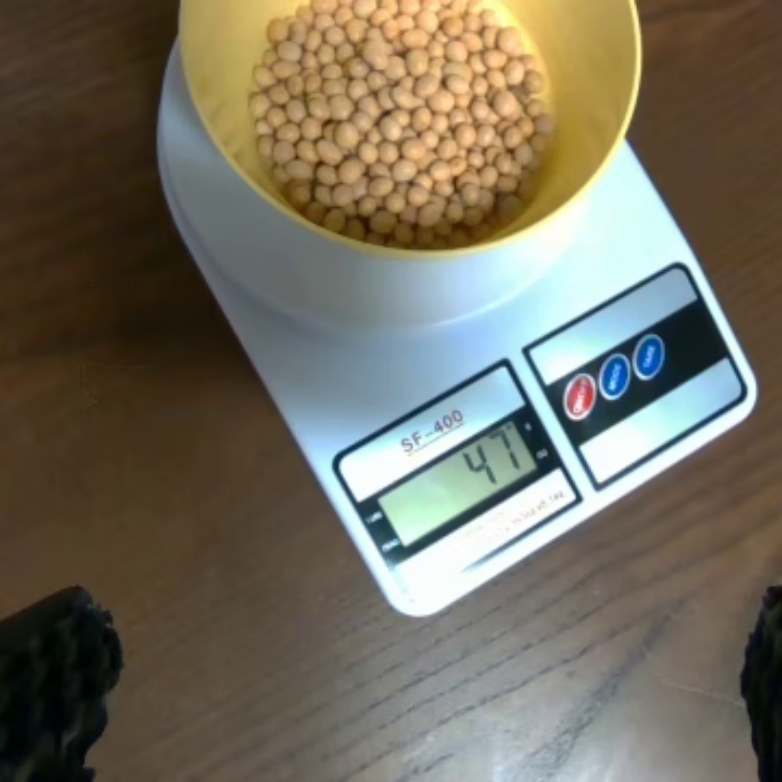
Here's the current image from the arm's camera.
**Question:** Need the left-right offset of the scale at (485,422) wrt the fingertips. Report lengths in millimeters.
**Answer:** right: 15 millimeters

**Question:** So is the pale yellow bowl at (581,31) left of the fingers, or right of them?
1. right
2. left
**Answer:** 1.

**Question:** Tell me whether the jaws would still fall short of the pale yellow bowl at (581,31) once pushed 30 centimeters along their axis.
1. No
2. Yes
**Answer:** 1.

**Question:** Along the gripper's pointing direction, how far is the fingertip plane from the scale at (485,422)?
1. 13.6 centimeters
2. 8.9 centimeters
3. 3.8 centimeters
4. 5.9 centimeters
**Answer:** 1.

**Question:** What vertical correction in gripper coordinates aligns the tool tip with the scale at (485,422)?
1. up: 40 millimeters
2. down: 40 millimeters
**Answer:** 2.

